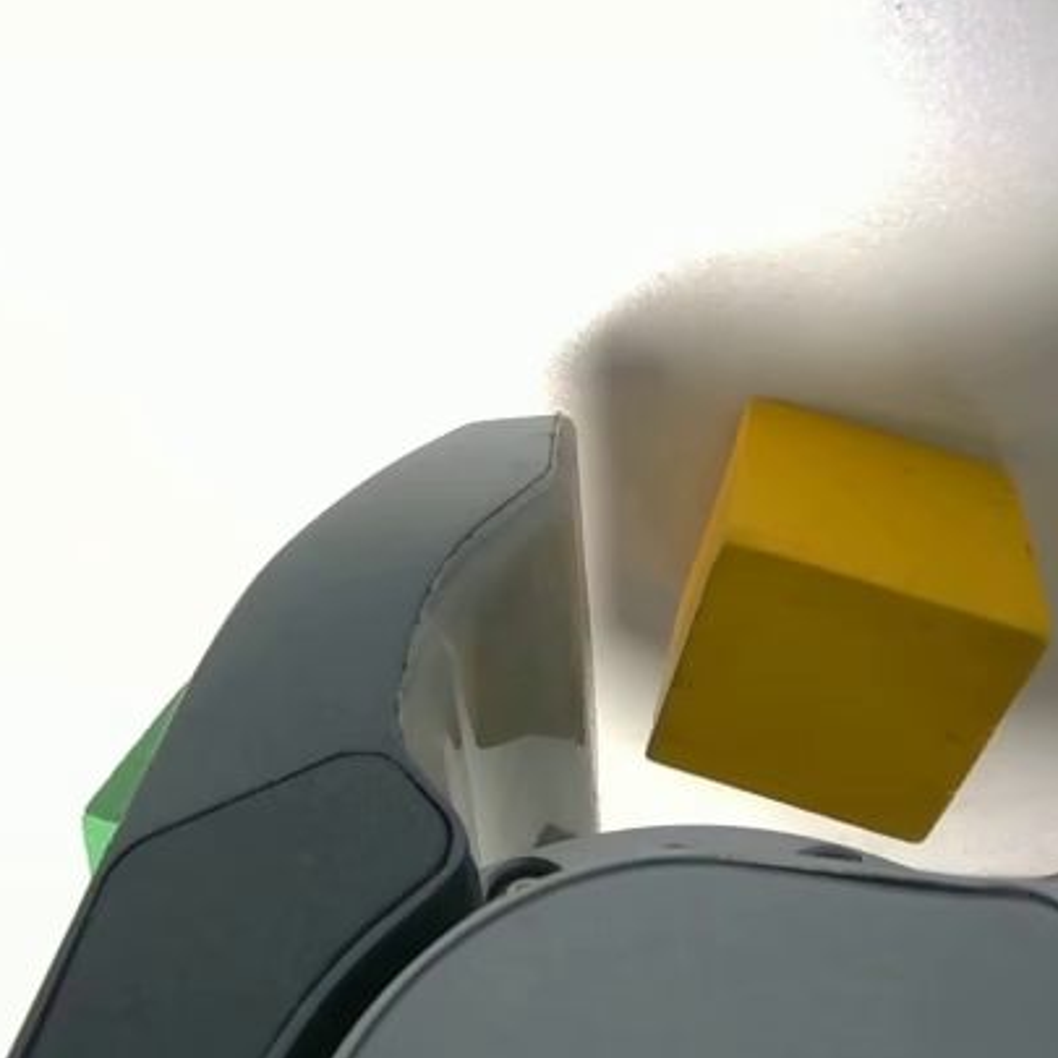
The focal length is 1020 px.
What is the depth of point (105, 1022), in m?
0.060
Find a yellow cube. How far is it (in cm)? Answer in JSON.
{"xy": [863, 625], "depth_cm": 12.3}
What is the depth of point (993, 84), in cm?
12.5
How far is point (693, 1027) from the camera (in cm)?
5.3
